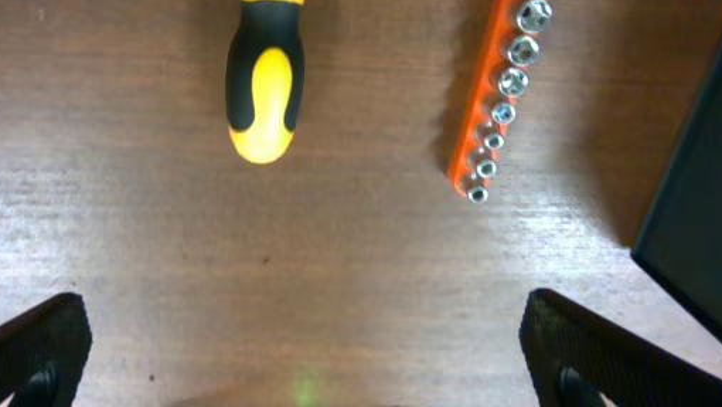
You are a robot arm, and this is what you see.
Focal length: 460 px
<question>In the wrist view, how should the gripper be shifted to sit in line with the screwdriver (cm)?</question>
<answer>left by 1.4 cm, up by 2.7 cm</answer>
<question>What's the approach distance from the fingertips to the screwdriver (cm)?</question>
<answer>9.0 cm</answer>
